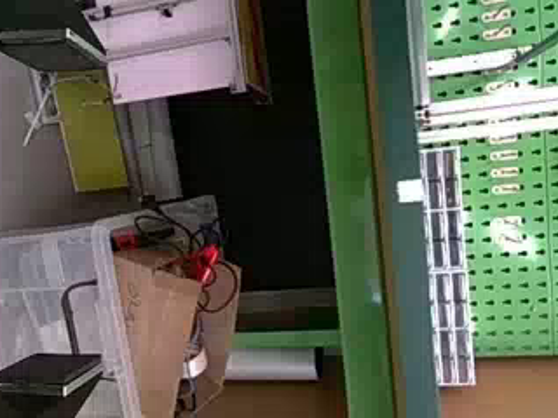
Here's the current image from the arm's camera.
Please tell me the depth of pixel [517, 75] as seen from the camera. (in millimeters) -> Approximately 1061mm
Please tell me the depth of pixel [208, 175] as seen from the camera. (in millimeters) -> Approximately 1305mm
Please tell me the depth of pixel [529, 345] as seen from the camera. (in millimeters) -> Approximately 1133mm
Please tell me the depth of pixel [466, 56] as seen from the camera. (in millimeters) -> Approximately 1051mm
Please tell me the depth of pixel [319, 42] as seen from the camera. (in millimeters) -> Approximately 451mm
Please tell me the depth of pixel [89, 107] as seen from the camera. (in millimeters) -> Approximately 1078mm
